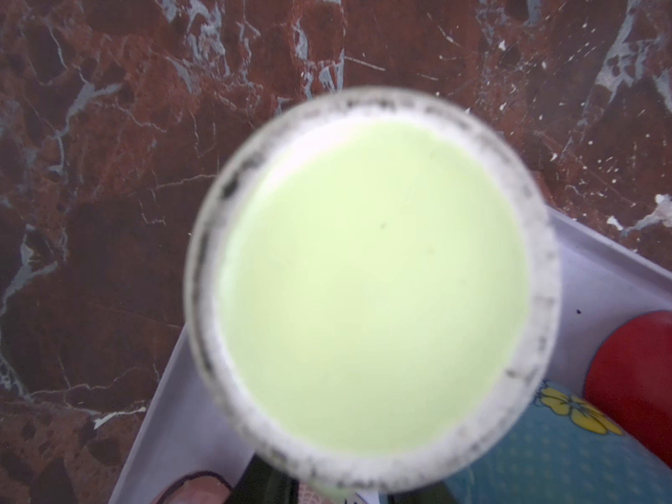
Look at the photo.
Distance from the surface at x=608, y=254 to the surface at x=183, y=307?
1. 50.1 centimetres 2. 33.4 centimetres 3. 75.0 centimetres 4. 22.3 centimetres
4.
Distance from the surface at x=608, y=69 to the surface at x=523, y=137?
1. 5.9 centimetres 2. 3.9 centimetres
1.
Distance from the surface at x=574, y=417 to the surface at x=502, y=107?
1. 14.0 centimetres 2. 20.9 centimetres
1.
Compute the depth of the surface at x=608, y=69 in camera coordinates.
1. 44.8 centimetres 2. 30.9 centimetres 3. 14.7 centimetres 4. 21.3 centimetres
3.
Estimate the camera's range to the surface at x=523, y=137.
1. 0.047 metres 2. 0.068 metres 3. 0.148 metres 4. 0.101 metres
3.
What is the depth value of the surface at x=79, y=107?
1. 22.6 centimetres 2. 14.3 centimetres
2.
